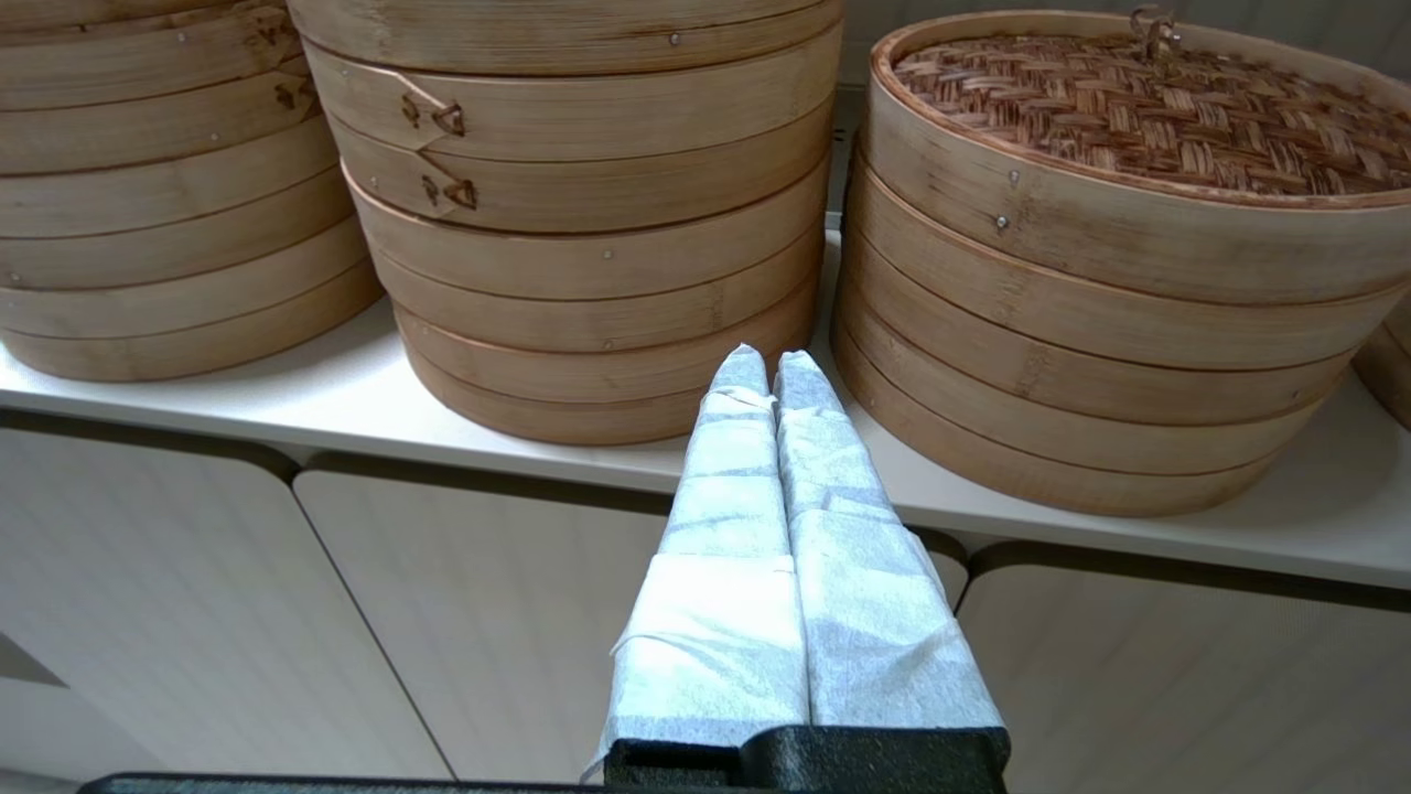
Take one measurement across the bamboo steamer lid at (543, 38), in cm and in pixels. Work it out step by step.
True size: about 20.9 cm
Edge pixels: (308, 38), (808, 38)
Apparent size = 808 - 308 = 500 px
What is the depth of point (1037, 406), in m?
0.34
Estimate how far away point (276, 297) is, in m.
0.45
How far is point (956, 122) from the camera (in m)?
0.30
